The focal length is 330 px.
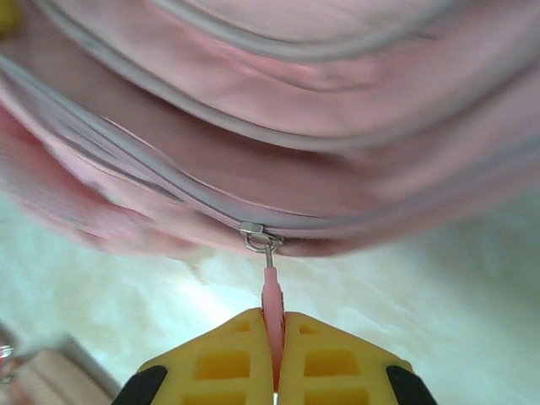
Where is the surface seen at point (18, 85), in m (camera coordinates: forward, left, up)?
(0.139, 0.106, 0.051)

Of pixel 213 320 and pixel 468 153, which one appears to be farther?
pixel 213 320

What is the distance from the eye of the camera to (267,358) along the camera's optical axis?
67 mm

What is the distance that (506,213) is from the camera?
0.133 m

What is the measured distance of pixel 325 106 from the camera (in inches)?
5.18

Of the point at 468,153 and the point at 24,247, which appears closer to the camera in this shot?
the point at 468,153

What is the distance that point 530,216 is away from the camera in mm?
130

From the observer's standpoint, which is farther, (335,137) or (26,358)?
(26,358)

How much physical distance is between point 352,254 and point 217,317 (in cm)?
7.9

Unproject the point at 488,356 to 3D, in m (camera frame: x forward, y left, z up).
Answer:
(0.134, -0.089, -0.061)

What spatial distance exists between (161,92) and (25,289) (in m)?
0.181

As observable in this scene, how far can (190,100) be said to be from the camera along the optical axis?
0.470 ft

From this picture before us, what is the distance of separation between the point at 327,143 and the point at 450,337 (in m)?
0.097

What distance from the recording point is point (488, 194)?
0.379 ft

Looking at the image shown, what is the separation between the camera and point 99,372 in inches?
7.92

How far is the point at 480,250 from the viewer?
0.445ft

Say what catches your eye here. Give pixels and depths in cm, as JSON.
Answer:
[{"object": "metal slider", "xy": [257, 234], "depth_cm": 12.7}]
